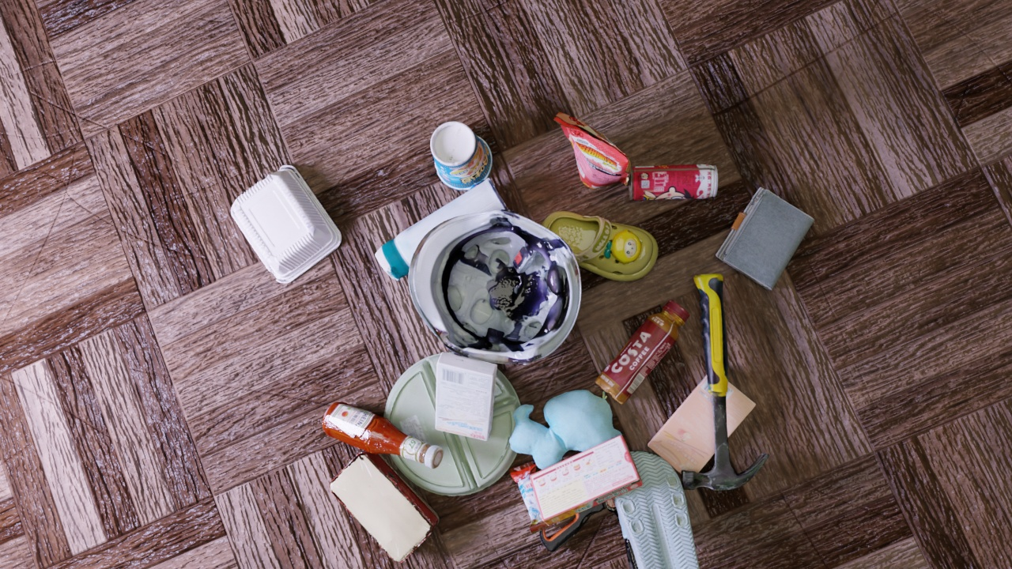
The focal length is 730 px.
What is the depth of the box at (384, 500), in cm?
113.5
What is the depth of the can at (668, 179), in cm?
114.3
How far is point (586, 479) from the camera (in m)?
1.065
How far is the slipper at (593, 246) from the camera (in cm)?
113.5
